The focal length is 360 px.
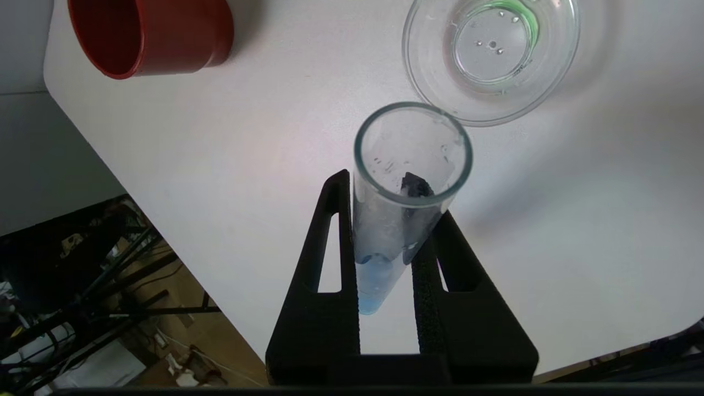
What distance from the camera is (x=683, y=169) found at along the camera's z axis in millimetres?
196

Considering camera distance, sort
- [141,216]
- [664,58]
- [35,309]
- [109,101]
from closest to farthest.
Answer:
1. [664,58]
2. [109,101]
3. [35,309]
4. [141,216]

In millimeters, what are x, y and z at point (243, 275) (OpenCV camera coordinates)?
(-122, 93, 410)

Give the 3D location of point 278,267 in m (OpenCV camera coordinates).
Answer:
(-0.075, 0.077, 0.379)

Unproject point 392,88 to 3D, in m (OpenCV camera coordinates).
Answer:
(0.033, -0.078, 0.259)

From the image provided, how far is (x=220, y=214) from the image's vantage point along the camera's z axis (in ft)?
1.294

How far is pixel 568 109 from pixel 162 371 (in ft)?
8.437

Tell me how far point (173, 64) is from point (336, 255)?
0.208 metres

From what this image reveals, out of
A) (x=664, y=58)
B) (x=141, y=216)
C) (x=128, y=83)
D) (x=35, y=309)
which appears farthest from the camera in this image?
(x=141, y=216)

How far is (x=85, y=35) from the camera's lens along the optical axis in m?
0.264

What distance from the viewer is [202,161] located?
1.249 feet

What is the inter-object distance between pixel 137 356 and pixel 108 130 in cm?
251.4

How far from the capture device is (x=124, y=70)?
26.9 cm

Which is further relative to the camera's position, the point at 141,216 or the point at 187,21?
the point at 141,216

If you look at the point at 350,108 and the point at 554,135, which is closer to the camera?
the point at 554,135

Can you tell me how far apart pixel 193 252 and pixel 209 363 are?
2042 millimetres

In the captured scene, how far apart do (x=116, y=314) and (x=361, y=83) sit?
134.6 centimetres

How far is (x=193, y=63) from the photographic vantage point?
0.280 meters

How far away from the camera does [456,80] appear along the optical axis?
23.7 centimetres

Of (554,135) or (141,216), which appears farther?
(141,216)

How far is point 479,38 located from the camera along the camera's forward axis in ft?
0.729

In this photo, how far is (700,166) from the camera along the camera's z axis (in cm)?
19.2

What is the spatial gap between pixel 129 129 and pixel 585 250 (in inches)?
18.70
